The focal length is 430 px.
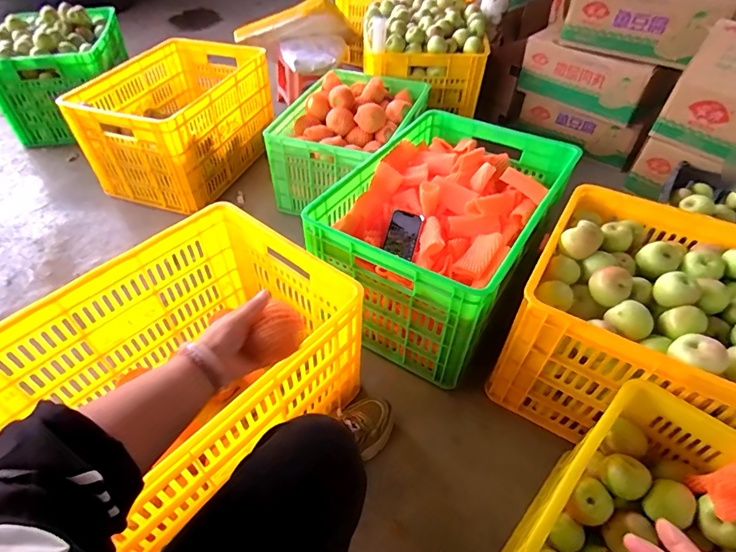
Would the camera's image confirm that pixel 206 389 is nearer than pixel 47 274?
Yes

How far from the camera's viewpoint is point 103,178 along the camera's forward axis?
54.93 inches

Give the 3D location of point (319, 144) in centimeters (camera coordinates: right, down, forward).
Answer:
(-13.9, -36.6, 122.3)

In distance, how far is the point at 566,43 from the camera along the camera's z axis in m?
1.441

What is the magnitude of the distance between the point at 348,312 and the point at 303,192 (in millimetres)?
713

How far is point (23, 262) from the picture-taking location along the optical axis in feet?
3.827

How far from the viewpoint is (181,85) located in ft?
5.302

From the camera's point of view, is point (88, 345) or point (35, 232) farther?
point (35, 232)

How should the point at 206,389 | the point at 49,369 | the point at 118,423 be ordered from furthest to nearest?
1. the point at 49,369
2. the point at 206,389
3. the point at 118,423

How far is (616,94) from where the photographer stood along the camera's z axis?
1398 millimetres

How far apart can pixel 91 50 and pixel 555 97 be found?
161.4 centimetres

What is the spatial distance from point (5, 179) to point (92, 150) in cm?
42.0

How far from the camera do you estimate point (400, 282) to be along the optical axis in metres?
0.863

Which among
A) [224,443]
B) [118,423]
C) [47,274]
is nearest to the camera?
[118,423]

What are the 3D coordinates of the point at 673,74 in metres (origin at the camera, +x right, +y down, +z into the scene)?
(0.848, -0.556, 1.277)

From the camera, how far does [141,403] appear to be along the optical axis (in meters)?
0.422

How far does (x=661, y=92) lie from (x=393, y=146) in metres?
0.839

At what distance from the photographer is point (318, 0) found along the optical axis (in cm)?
159.9

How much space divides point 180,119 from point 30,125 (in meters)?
0.731

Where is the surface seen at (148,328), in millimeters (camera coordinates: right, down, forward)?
(-481, 116, 897)

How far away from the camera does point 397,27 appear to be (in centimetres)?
154.0

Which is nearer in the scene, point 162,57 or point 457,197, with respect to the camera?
point 457,197

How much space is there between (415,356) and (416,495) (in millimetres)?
294
